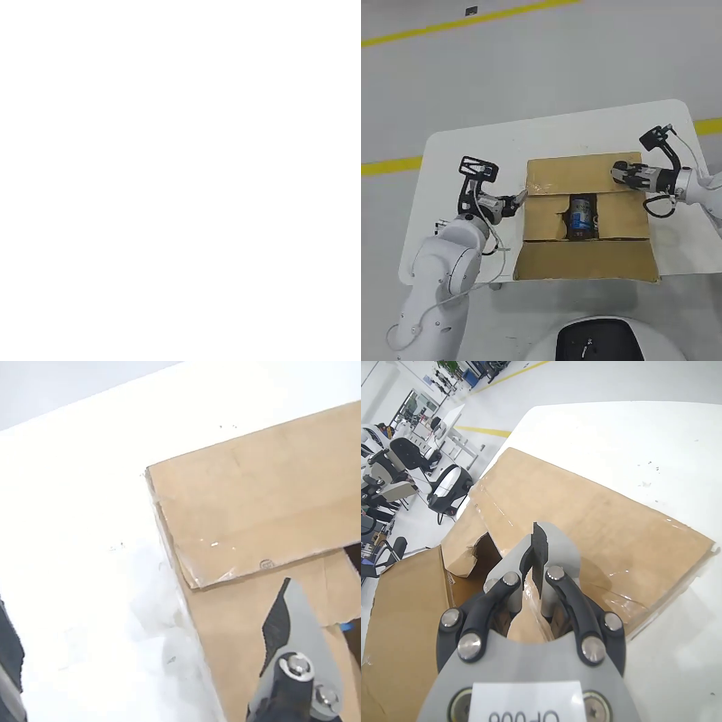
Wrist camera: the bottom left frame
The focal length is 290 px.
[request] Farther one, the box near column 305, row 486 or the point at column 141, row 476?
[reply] point at column 141, row 476
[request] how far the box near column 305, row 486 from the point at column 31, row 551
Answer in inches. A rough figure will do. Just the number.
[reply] 14
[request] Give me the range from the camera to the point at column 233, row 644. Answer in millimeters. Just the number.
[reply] 203
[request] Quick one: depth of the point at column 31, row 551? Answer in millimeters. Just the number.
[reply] 401
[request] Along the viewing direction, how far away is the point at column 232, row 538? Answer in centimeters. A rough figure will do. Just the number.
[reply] 23
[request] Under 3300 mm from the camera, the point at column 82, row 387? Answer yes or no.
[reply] yes
